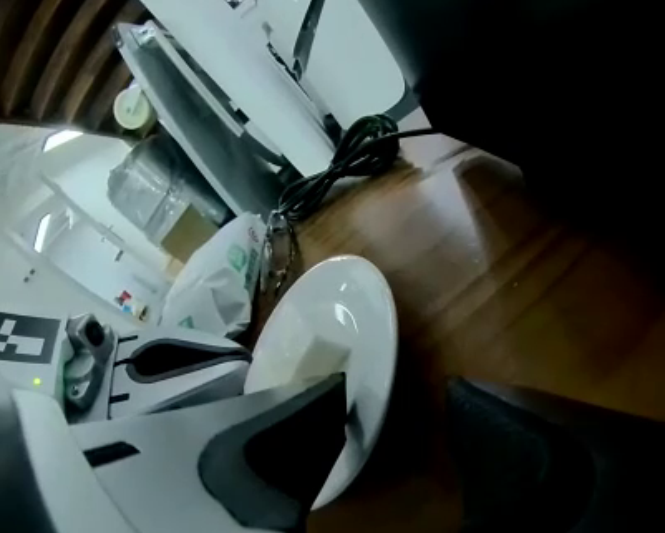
Query: Which is nearer to the camera, would you say: the point at 219,354 or the point at 334,65?
Result: The point at 219,354
Query: Which is nearer to the camera, would you say: the point at 169,220 or the point at 367,168?
Result: The point at 367,168
Query: Which is nearer to the camera, would you say: the point at 315,85 or the point at 340,34?
Result: The point at 340,34
Query: What is the distance between the camera and the point at 597,377 in millimeters? Roughly is fine.
Result: 77 mm
